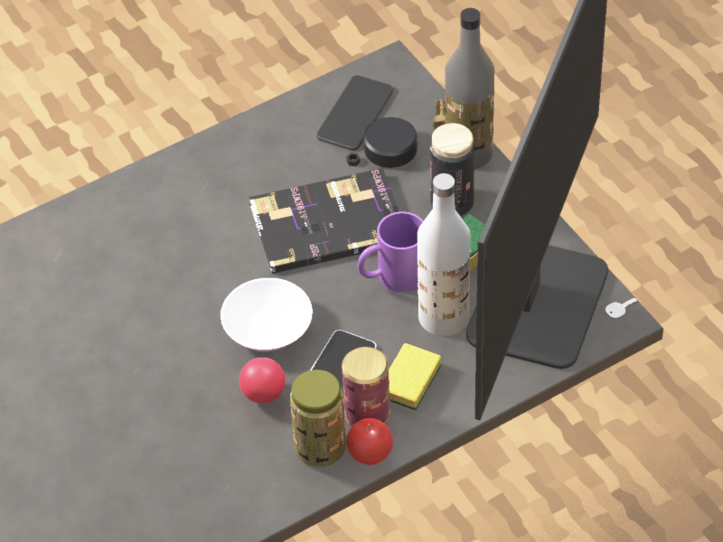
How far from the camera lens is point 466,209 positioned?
138.43 inches

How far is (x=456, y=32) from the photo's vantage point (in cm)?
496.7

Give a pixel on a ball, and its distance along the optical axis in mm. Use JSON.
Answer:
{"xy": [262, 380], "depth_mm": 3259}

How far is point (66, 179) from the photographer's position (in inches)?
185.94

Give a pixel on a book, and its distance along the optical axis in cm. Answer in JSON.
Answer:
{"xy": [322, 219], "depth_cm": 350.9}

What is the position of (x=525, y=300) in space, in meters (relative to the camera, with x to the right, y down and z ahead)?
(0.236, 0.042, 3.267)

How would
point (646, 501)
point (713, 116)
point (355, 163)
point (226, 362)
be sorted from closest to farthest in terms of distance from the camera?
1. point (226, 362)
2. point (355, 163)
3. point (646, 501)
4. point (713, 116)

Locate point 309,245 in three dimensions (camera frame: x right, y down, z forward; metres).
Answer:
(-0.080, -0.039, 3.477)

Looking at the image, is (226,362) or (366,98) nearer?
(226,362)

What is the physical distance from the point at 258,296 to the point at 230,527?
405 millimetres

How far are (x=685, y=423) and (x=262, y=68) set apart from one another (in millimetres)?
1268

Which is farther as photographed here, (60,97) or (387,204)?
(60,97)

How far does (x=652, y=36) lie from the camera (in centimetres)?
494.2

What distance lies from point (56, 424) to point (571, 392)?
1.339 m

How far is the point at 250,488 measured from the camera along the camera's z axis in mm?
3213

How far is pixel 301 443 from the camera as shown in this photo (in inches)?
125.92

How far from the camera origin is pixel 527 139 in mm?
2974

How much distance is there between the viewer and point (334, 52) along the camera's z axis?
4.938 metres

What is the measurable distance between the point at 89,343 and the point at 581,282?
0.744m
